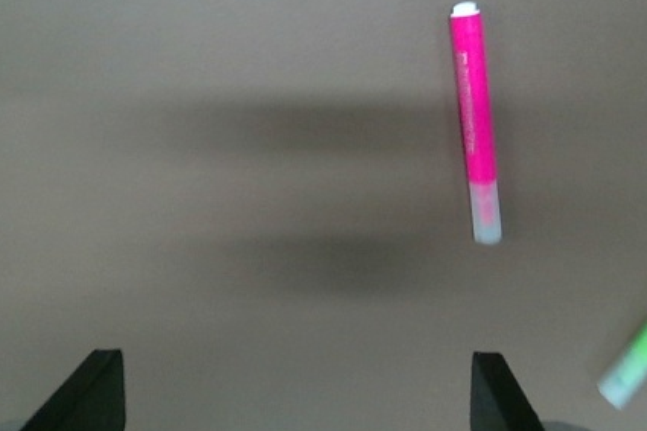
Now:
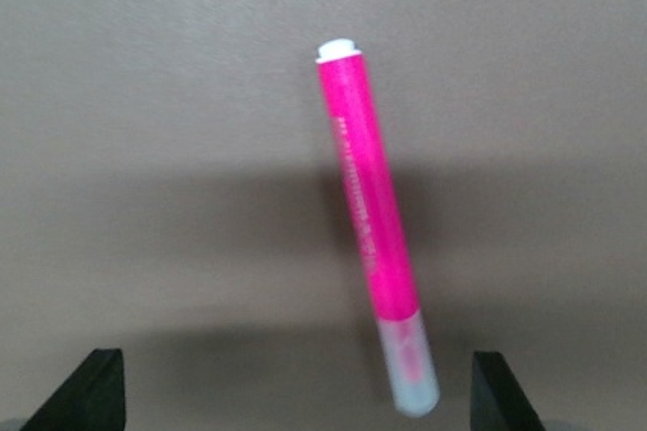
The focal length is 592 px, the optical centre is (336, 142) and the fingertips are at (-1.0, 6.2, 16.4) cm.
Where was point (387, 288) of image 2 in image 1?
[479, 162]
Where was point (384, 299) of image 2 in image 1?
[476, 168]
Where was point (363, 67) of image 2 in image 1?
[481, 23]
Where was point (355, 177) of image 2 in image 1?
[468, 92]
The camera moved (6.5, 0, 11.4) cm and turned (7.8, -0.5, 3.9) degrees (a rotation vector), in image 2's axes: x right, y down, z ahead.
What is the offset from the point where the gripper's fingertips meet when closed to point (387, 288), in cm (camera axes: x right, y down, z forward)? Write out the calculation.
Same point in image 1: (479, 162)
Lens distortion: small
Without the rotation = (479, 162) rotated by (-7.8, 0.5, -3.9) degrees = (490, 233)
Shift in x = 490 − 387 = 103 px
Pixels from centre = 490 − 336 = 154 px
Depth = (focal length × move right − pixels from centre × move ahead) ÷ shift = (592 × 6.5 − 154 × 11.4) ÷ 103 = (3848 − 1755.6) ÷ 103 = 2092.4 ÷ 103 = 20.3 cm
Right of the camera = (x − centre x) × depth ÷ focal length = (387 − 336) × 20.3 ÷ 592 = 1.7 cm
Down from the camera = (y − centre y) × depth ÷ focal length = (288 − 142) × 20.3 ÷ 592 = 5.0 cm
From the fingertips = (right, down, depth) − fingertips = (1.7, 5.0, 20.3) − (-1.0, 6.2, 16.4) = (2.7, -1.2, 3.9) cm
Between the fingers? no
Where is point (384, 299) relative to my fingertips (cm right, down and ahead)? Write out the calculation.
Same point in image 1: (476, 168)
Lens distortion: small
Without the rotation = (476, 168) rotated by (-7.8, 0.5, -3.9) degrees = (488, 240)
Shift in x = 488 − 384 = 104 px
Pixels from centre = 488 − 336 = 152 px
Depth = (focal length × move right − pixels from centre × move ahead) ÷ shift = (592 × 6.5 − 152 × 11.4) ÷ 104 = (3848 − 1732.8) ÷ 104 = 2115.2 ÷ 104 = 20.3 cm
Right of the camera = (x − centre x) × depth ÷ focal length = (384 − 336) × 20.3 ÷ 592 = 1.6 cm
Down from the camera = (y − centre y) × depth ÷ focal length = (299 − 142) × 20.3 ÷ 592 = 5.4 cm
From the fingertips = (right, down, depth) − fingertips = (1.6, 5.4, 20.3) − (-1.0, 6.2, 16.4) = (2.6, -0.8, 3.9) cm
Between the fingers? no
